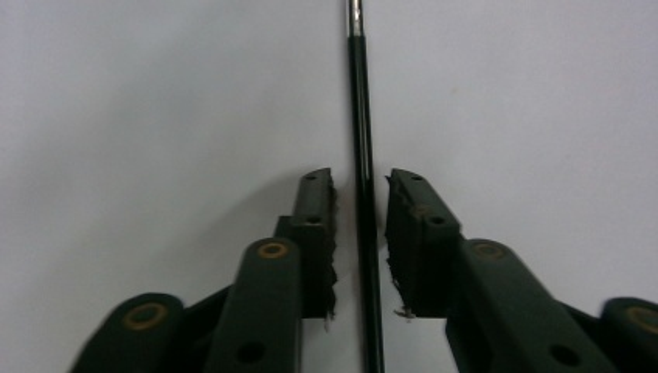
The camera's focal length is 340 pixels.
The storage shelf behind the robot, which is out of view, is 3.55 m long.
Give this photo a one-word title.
Alignment
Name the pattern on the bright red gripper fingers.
The fingers are black, not red.
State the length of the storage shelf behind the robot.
3.55 m
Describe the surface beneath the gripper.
It is a plain, pale grey or white surface.
Tell me how far into the scene the stick near (x=363, y=195) sits, measured from the camera. Reply in plain English.
The stick near (x=363, y=195) is at a depth of 4.3 in.
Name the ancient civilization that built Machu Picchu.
Machu Picchu was built by the Inca civilization.
Point (x=266, y=187) — depth? Reply in plain English.
Looking through the camera, point (x=266, y=187) is about 4.4 in away.
Does point (x=261, y=24) sit beyond the 1.8 in mark from the camera? Write 1 for yes and 0 for no.
1
Point (x=59, y=266) — depth? Reply in plain English.
From the viewpoint of this photo, point (x=59, y=266) is 4.3 in away.
